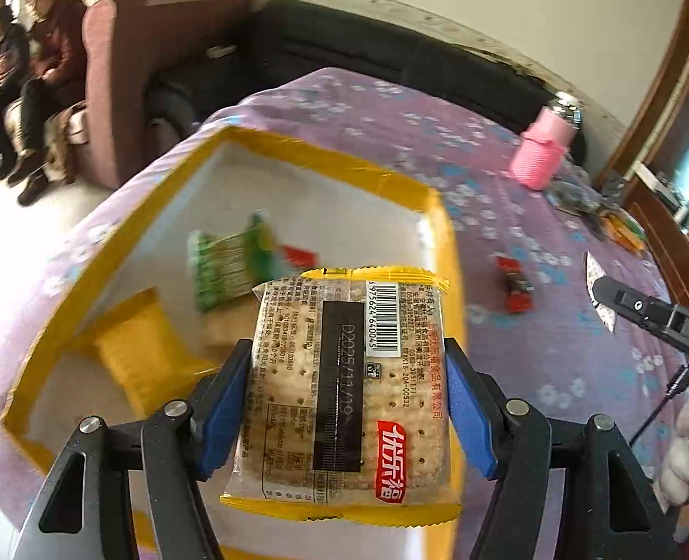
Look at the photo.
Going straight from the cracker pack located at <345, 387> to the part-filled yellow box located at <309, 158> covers 25 cm.
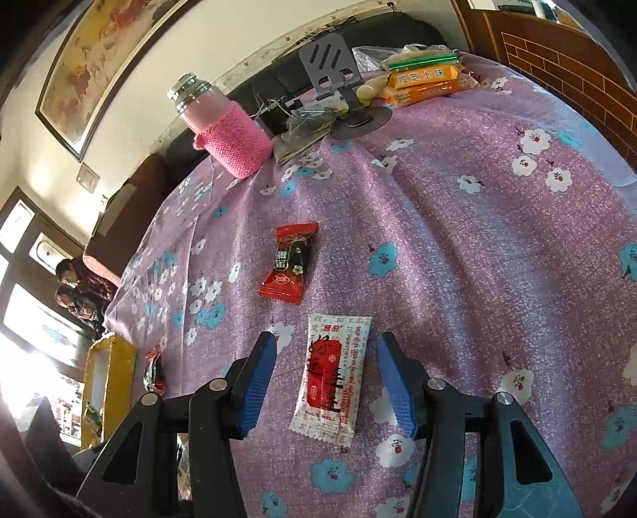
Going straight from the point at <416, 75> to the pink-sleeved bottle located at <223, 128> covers 25 cm.
